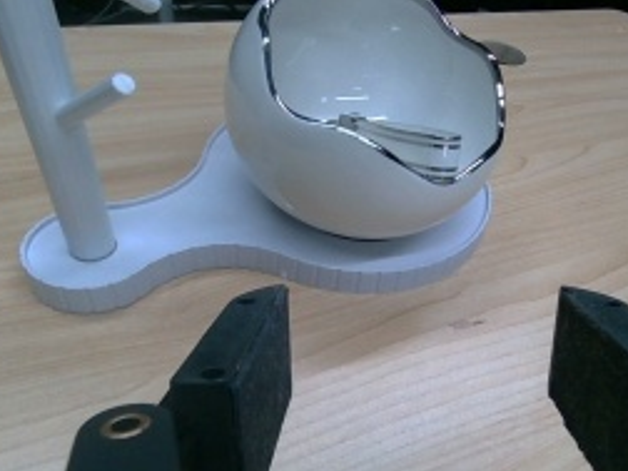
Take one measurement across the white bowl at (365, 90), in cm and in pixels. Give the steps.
Physical size ~ 13.2 cm
Edge pixels: (228, 118), (504, 118)
Size in the image = 504 - 228 = 276 px
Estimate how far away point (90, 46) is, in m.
0.391
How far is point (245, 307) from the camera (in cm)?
9.0
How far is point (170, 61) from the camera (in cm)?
39.7
